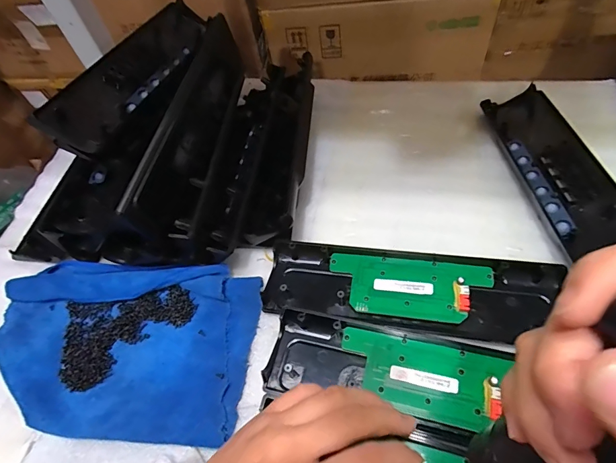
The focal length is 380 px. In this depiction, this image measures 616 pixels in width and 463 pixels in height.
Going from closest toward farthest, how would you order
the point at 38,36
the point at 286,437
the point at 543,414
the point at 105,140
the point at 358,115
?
1. the point at 543,414
2. the point at 286,437
3. the point at 105,140
4. the point at 358,115
5. the point at 38,36

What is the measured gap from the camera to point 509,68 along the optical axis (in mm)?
971

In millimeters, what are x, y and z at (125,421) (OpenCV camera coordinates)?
(-144, 150, 301)

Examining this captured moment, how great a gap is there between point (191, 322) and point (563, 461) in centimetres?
29.0

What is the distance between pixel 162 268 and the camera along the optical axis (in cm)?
36.8

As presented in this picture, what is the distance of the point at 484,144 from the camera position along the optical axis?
1.383ft

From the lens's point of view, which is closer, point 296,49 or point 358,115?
point 358,115

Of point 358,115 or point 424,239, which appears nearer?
point 424,239

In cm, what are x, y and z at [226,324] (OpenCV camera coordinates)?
(-7.2, 8.2, 33.8)

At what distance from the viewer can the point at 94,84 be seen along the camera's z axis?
36.7cm

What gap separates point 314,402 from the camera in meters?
0.23

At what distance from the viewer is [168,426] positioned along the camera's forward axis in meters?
0.30

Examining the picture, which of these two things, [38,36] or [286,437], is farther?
[38,36]

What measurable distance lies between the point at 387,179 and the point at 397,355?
19.6cm

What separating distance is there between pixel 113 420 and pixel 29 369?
93 mm

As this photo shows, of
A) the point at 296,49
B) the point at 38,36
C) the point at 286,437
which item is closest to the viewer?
the point at 286,437

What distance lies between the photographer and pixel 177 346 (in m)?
0.33

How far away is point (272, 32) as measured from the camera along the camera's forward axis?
0.95 m

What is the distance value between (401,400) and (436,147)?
0.28 m

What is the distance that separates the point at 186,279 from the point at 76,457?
159 mm

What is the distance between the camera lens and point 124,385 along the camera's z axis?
32.1 centimetres

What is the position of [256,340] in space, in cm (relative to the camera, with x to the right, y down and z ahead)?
(-4.4, 9.4, 33.0)

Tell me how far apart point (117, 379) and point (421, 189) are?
33.7cm
